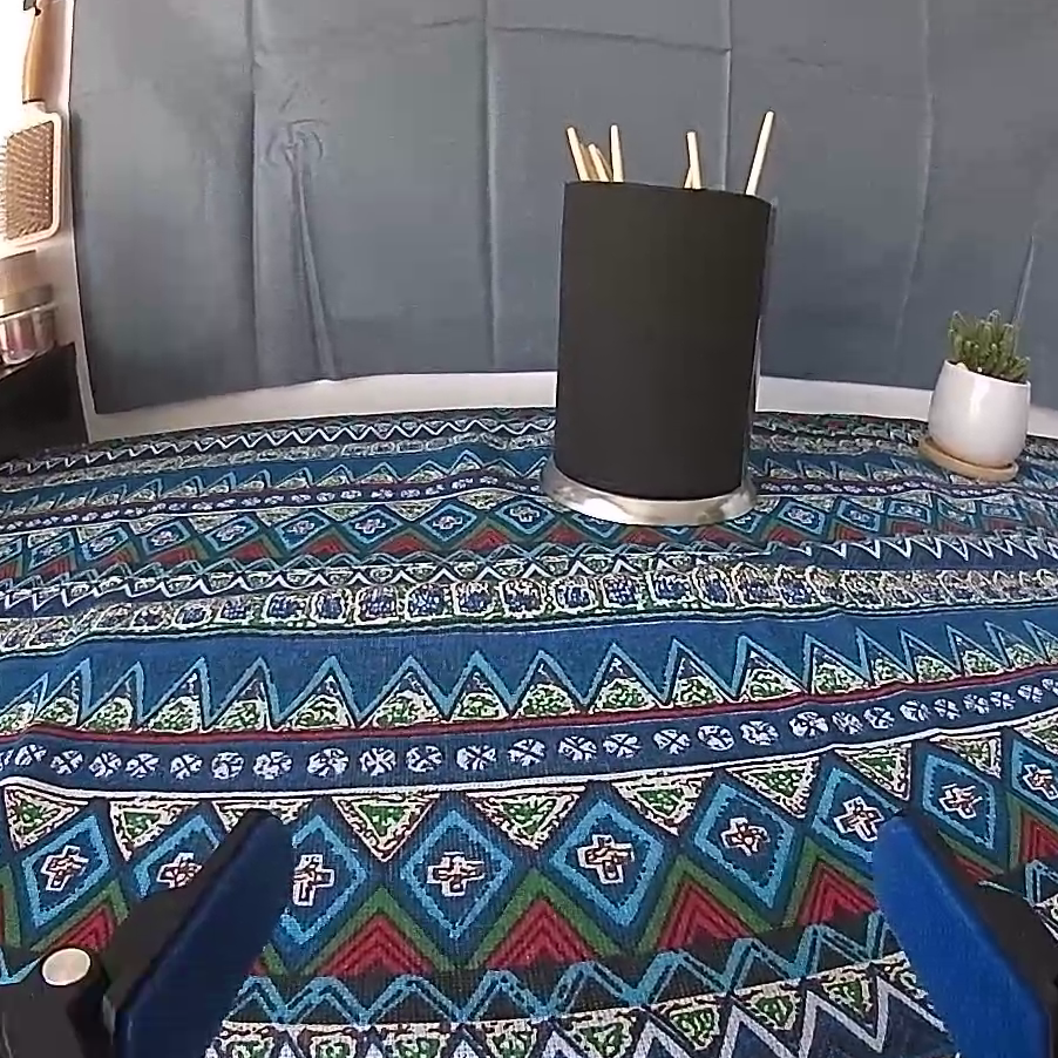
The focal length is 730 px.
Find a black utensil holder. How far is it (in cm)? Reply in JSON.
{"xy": [663, 366], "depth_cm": 31.8}
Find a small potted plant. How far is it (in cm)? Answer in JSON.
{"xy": [979, 401], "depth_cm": 44.1}
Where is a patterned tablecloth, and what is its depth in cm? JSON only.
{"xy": [536, 671], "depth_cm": 24.0}
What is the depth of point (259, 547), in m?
0.312
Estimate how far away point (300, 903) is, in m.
0.154
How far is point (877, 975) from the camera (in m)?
0.141
